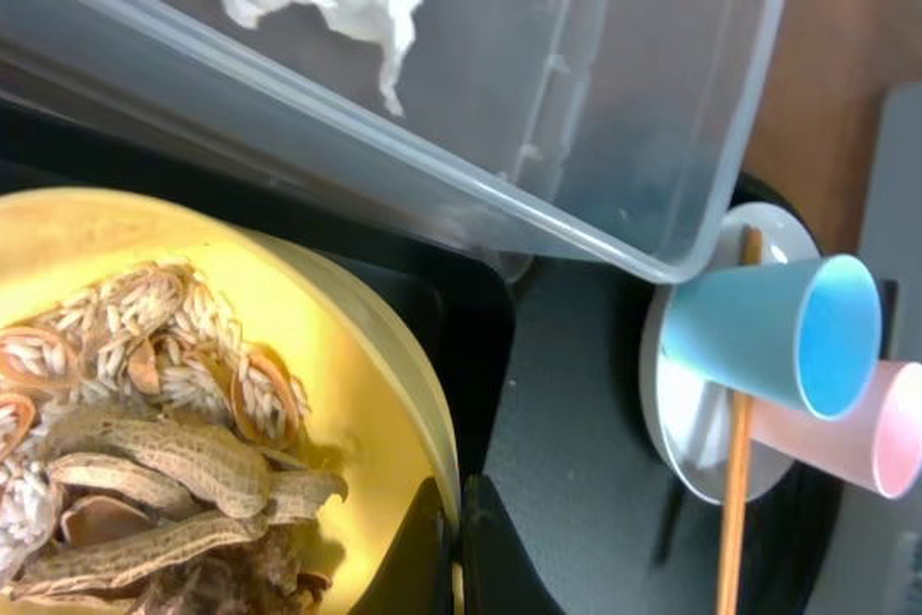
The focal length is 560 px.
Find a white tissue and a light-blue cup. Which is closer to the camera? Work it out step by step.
White tissue: pixel (361, 24), depth ~ 21.0 cm
Light-blue cup: pixel (774, 325), depth ~ 24.7 cm
Depths: 21.0 < 24.7
Answer: white tissue
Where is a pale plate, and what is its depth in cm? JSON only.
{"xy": [687, 412], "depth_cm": 34.4}
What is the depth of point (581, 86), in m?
0.266
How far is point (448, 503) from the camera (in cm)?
8.3
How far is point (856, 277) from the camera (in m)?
0.265
